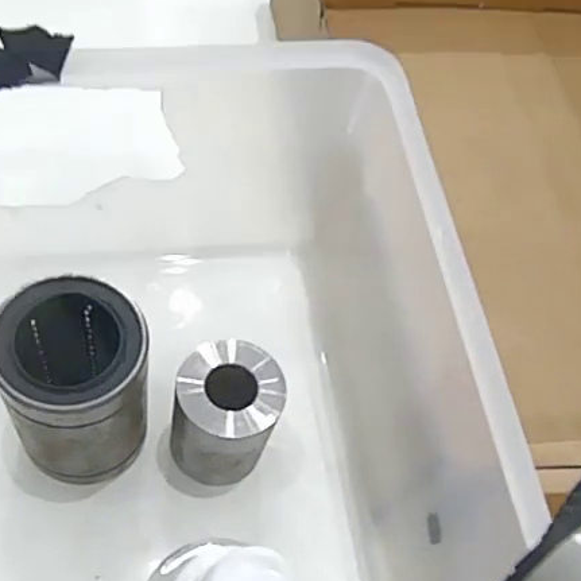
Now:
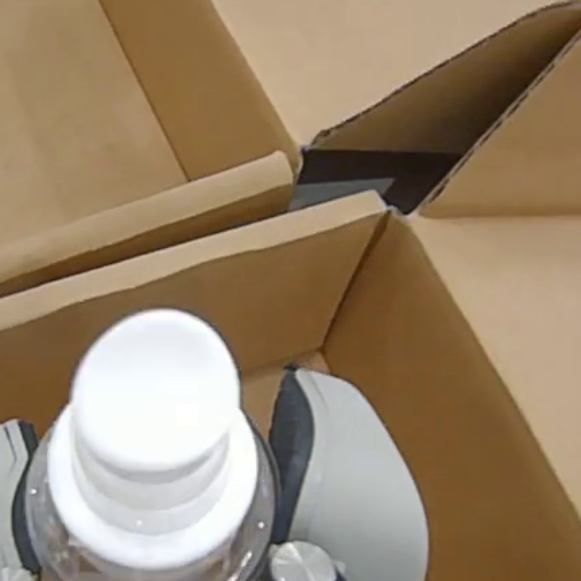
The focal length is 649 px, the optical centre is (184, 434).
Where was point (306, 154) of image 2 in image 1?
out of view
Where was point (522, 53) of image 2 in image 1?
out of view
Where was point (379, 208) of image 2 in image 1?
out of view
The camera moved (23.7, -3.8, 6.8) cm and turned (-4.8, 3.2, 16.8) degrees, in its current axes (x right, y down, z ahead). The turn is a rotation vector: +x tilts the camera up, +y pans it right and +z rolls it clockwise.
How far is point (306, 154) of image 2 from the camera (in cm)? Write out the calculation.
Match in image 1: out of view, so can't triangulate
Depth by eye: about 15.3 cm
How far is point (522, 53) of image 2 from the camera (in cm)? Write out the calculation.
Match in image 1: out of view, so can't triangulate
Depth by eye: about 12.9 cm
